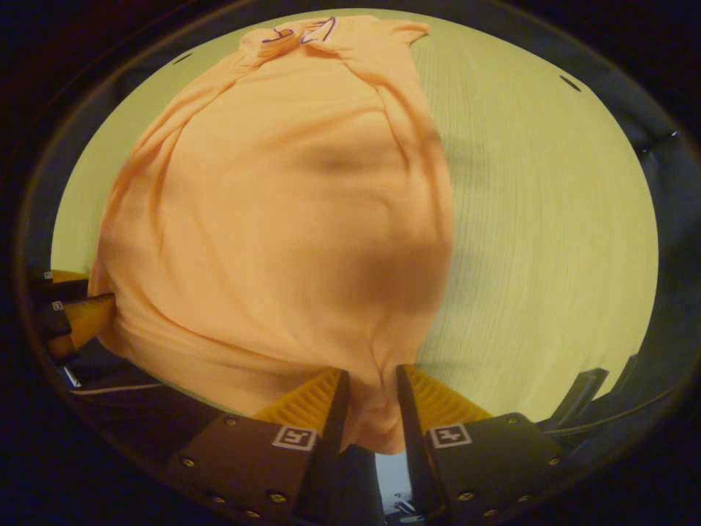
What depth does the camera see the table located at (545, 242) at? 4.6 in
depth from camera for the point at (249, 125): 5.3 in
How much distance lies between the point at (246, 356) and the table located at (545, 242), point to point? 8.4 in
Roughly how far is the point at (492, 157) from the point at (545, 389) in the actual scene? 8.1 in
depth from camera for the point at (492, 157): 4.8 in
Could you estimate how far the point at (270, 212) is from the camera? 5.1 in
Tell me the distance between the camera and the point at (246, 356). 5.0 in
